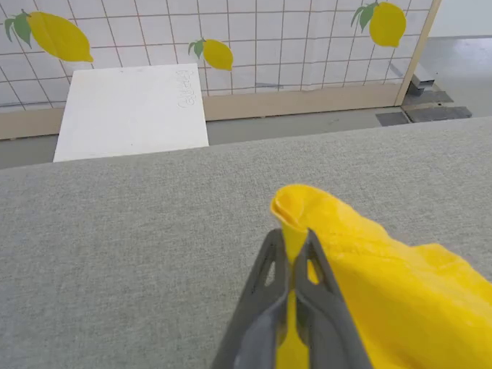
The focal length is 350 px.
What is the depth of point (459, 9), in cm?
90.5
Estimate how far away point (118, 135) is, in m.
0.55
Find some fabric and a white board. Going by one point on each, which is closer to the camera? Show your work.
Fabric: pixel (31, 286), depth ≈ 16.9 cm
White board: pixel (134, 106), depth ≈ 59.5 cm
Comparison: 16.9 < 59.5
Closer: fabric
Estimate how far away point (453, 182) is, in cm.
22.7
